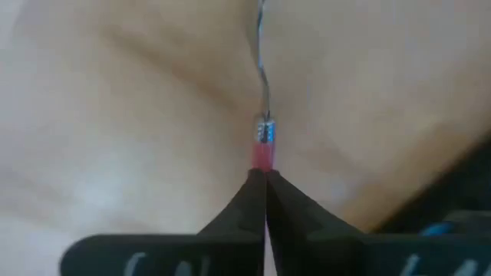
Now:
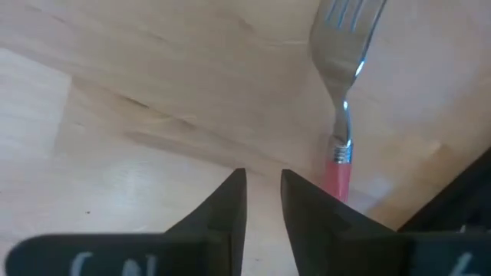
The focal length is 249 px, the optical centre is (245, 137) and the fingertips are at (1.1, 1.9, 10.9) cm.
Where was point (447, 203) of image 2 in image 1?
[441, 191]
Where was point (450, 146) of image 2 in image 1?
[452, 121]
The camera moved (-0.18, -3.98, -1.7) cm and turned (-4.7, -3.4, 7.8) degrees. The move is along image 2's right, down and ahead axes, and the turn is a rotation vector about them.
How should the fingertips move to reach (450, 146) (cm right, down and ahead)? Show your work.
Match in image 1: (452, 121)
Lens distortion: small
Without the rotation = (452, 121) rotated by (4.7, 3.4, -7.8) degrees = (476, 68)
Parallax in y = 68 - 146 = -78 px
Pixels from centre = 68 - 137 = -69 px
Depth = (focal length * move down - pixels from centre * move ahead) / parallax = (249 * (-3.98) - (-69) * (-1.7)) / (-78) = (-991.02 - 117.3) / (-78) = -1108.32 / (-78) = 14.2 cm
Right of the camera: about 11.9 cm
Down from the camera: about 0.5 cm
From the fingertips = (right, down, depth) - fingertips = (11.9, 0.5, 14.2) - (1.1, 1.9, 10.9) = (10.8, -1.4, 3.3) cm
Between the fingers? no
